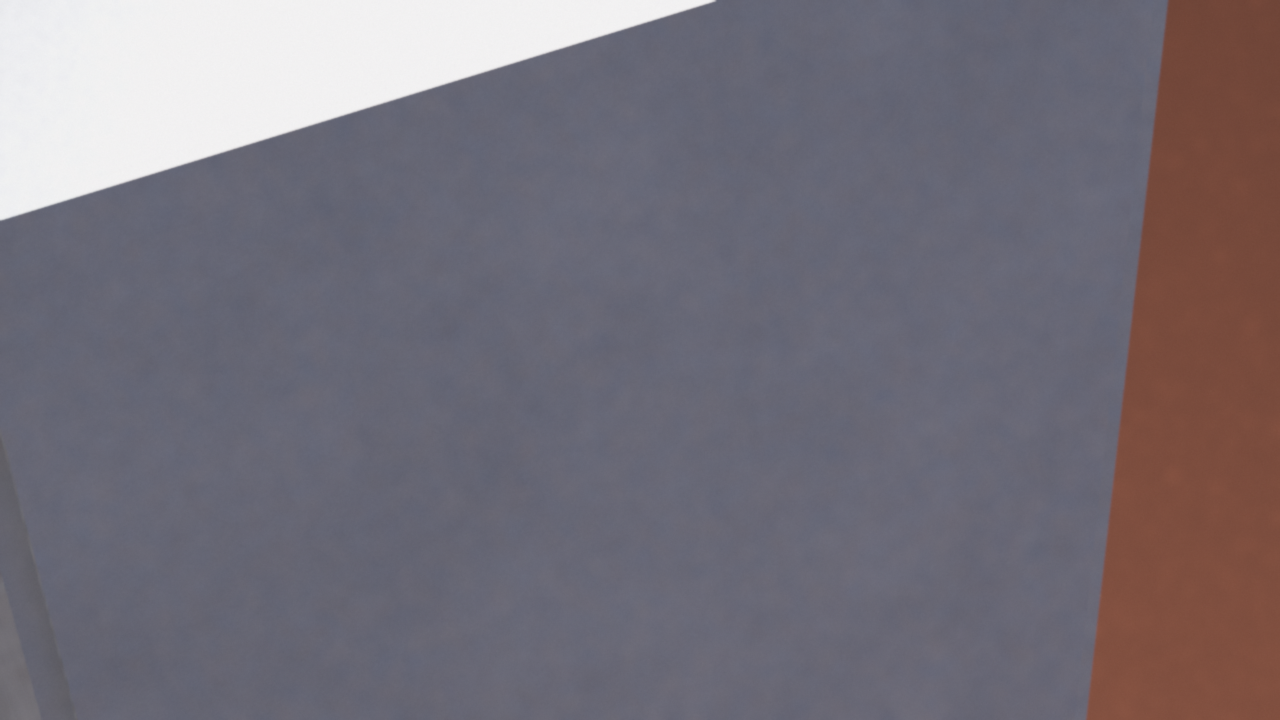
### Guess how far the spot at (375, 554) is from the lens. Use cm.
About 55.2 cm.

### Quick one: depth of the spot at (1131, 400), in cm?
257.7 cm, roughly.

### Depth of the spot at (275, 642) from the viewer, in cm?
The camera is 55.4 cm from the spot at (275, 642).

